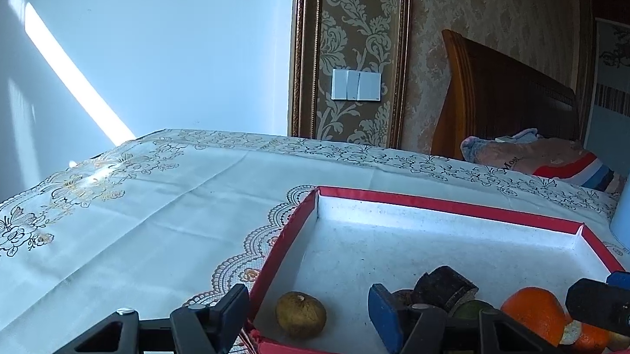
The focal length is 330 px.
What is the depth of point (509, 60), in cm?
123.8
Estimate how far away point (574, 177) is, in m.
1.07
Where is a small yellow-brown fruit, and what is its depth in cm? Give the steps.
Position in the image: (301, 314)
Opposite edges: (276, 315), (326, 315)
Span in pixels = 326 - 276 = 50 px
True span: about 2.9 cm
Distance from the camera = focal length * true span / span in pixels = 330 * 2.9 / 50 = 19.1 cm
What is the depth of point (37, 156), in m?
0.63
